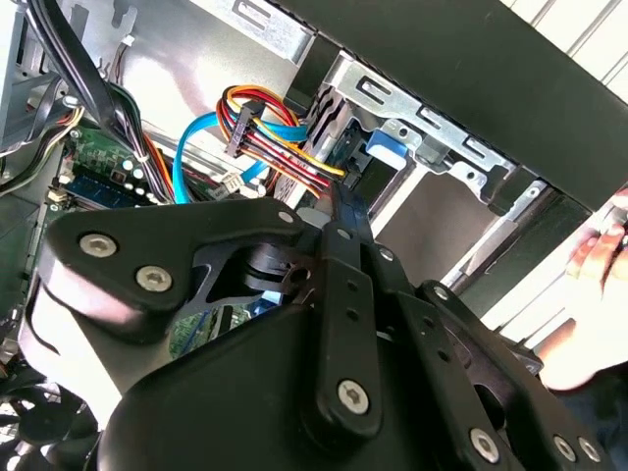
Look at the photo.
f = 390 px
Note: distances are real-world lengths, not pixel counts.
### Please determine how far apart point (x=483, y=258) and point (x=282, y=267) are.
approx. 10 cm

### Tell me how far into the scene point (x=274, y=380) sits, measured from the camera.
approx. 7 cm

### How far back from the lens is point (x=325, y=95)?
approx. 24 cm

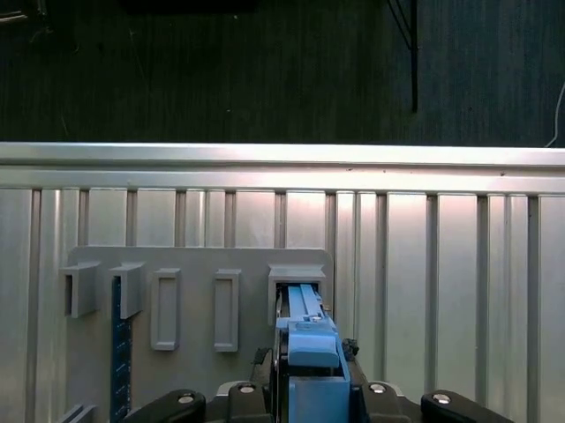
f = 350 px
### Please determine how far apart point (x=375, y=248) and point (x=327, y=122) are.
approx. 88 cm

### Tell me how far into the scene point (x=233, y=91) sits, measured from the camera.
approx. 110 cm

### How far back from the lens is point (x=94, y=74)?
approx. 111 cm

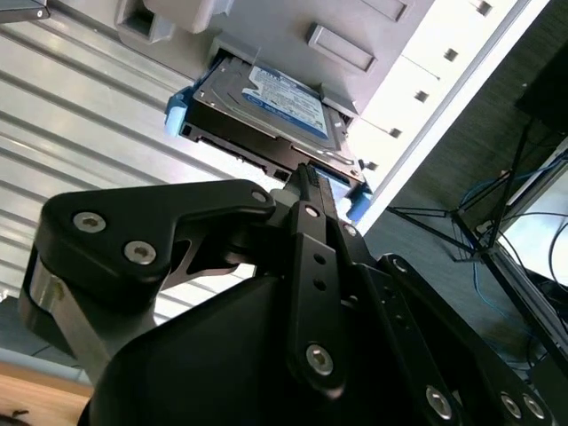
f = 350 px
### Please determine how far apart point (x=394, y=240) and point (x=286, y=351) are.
approx. 146 cm

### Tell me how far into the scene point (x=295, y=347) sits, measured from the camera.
approx. 6 cm

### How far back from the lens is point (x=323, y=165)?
approx. 19 cm

